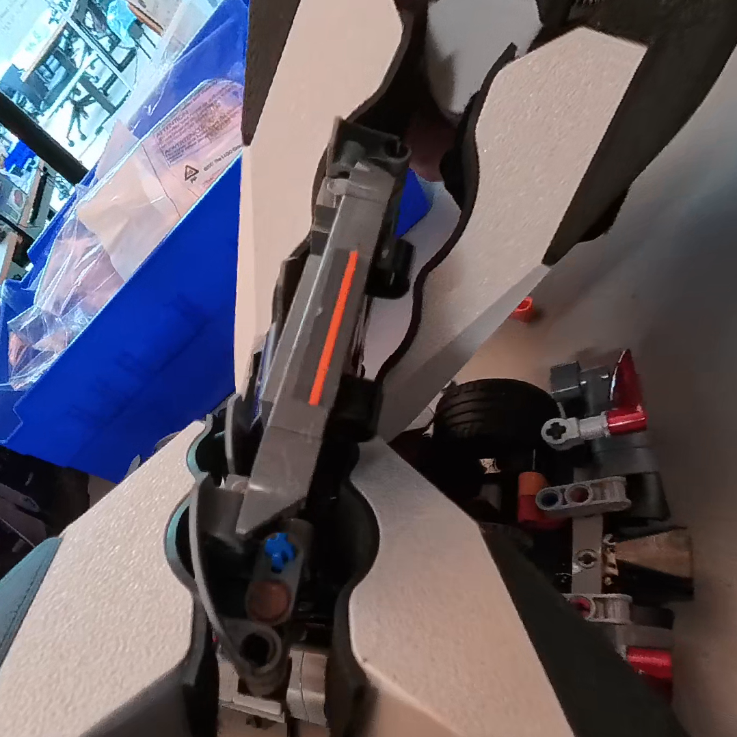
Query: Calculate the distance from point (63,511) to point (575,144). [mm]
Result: 378mm
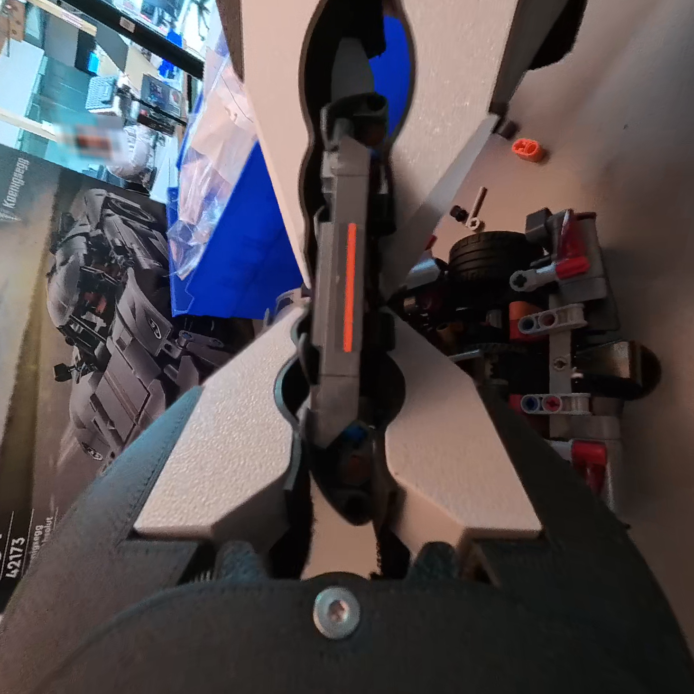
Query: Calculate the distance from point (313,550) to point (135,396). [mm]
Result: 199mm
